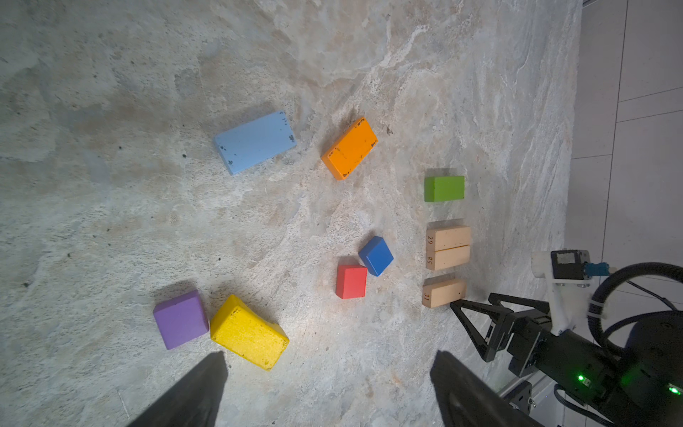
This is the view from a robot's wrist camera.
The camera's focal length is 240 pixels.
If a laser pointer's dot moved from the blue cube at pixel x=375, y=255 to the yellow brick at pixel x=254, y=338 on a screen displaying this picture, would it travel right or left?
[A] left [B] right
[A]
If the robot collected items in top-down order as shown in the photo, which of the yellow brick at pixel x=254, y=338 or the green brick at pixel x=444, y=189 would be collected earlier?
[A] the green brick [B] the yellow brick
[A]
If the robot finishes with the yellow brick at pixel x=254, y=338 and moves on to the green brick at pixel x=444, y=189, is its sideways motion in the image to the right or left?
[A] right [B] left
[A]
Suppose the wrist-camera picture is spun 180 degrees. Of the yellow brick at pixel x=254, y=338 or the blue cube at pixel x=375, y=255, which ends up closer to the image's top?
[A] the yellow brick [B] the blue cube
[A]
